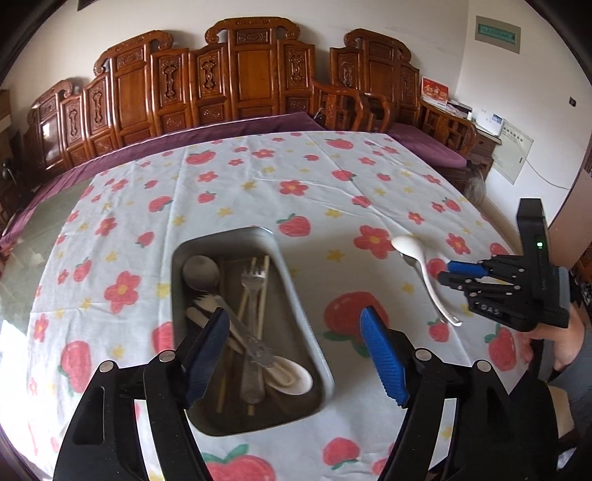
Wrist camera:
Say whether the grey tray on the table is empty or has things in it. It has things in it
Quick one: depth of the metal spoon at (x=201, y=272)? 25.3 centimetres.
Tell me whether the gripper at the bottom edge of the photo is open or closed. The gripper is open, with its two fingers spread apart.
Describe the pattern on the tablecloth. Strawberries and flowers on white
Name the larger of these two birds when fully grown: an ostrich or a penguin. An ostrich
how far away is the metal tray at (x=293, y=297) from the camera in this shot 22.6 centimetres.
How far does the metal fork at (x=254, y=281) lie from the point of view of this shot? 26.8 centimetres.
